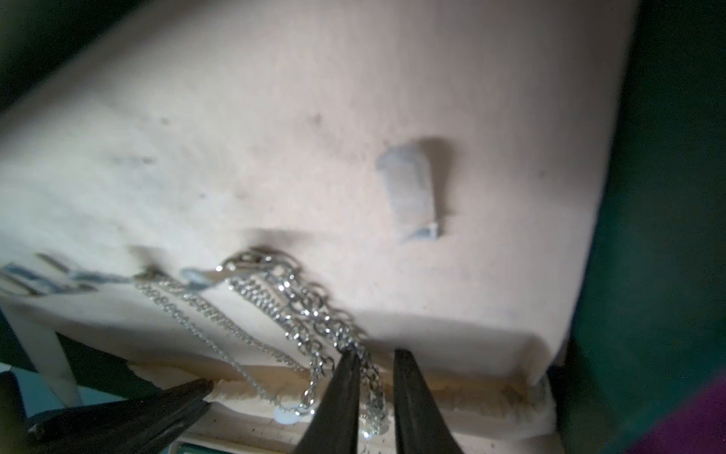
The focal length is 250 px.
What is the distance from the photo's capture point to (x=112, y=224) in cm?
6.8

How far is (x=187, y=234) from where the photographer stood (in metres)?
0.066

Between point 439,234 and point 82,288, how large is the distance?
5.17 inches

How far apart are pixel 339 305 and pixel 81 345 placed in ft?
0.519

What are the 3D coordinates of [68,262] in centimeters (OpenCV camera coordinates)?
(-10.0, 1.2, 8.4)

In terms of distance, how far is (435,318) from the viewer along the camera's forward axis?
71mm

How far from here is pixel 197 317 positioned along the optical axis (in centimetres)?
9.6

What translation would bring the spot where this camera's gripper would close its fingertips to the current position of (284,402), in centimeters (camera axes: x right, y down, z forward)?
(-3.7, 2.1, 1.4)

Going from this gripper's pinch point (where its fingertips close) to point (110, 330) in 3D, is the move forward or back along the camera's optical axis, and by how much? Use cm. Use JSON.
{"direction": "forward", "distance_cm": 2.3}

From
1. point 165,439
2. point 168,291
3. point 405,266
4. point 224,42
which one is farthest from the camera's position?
point 165,439

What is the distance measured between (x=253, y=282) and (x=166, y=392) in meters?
0.096

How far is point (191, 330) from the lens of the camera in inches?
4.02

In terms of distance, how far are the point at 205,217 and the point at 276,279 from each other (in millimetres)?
23

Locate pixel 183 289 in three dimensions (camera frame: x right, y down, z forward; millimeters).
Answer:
(-61, 20, 83)

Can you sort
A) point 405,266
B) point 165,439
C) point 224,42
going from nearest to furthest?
point 224,42 < point 405,266 < point 165,439

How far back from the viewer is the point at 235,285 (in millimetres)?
76

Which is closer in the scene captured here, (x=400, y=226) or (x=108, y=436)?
(x=400, y=226)

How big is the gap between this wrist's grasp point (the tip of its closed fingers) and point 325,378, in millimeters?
20

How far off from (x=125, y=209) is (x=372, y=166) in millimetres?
63

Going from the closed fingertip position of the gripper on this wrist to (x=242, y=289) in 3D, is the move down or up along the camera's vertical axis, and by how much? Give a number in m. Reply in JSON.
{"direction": "up", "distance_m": 0.032}

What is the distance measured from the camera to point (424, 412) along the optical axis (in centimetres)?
6.4

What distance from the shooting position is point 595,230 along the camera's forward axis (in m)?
0.050

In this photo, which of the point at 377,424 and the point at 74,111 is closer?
the point at 74,111

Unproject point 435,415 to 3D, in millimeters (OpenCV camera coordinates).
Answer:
(17, 45, 64)

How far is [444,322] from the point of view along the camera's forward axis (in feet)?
0.233

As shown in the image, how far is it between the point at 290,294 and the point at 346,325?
20 millimetres

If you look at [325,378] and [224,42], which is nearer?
[224,42]
